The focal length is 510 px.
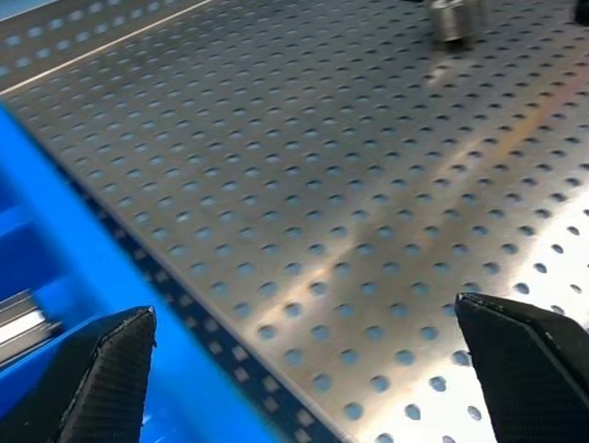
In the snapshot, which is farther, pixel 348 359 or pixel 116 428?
pixel 348 359

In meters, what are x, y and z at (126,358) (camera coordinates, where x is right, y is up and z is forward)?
(-0.029, -0.024, 0.084)

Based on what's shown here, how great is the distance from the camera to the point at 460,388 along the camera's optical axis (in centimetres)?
22.4

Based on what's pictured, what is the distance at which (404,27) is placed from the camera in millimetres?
436

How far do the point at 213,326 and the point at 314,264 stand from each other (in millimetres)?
64

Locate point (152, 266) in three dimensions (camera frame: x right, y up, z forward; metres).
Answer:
(-0.080, -0.025, 0.276)

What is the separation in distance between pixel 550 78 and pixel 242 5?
0.274m

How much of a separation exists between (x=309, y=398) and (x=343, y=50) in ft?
0.957

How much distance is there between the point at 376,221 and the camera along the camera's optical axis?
0.960 ft

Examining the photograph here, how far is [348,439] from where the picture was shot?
0.684ft

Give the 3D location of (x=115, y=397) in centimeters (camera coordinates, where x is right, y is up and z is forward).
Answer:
(-2.8, -2.8, 7.6)

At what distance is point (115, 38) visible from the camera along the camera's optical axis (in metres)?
0.472

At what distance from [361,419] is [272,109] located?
0.757 feet

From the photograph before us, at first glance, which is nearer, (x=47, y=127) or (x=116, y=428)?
(x=116, y=428)

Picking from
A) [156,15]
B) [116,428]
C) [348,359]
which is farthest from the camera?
[156,15]

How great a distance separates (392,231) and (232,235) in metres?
0.090

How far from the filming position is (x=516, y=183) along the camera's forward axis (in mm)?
313

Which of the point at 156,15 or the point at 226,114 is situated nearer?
the point at 226,114

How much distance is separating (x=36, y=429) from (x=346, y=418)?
176 mm

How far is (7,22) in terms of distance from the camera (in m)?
0.415

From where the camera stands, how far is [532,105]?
14.30 inches

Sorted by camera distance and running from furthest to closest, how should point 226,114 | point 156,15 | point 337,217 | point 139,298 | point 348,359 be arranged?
point 156,15 > point 226,114 > point 337,217 > point 348,359 > point 139,298

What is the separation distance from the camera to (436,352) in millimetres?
237
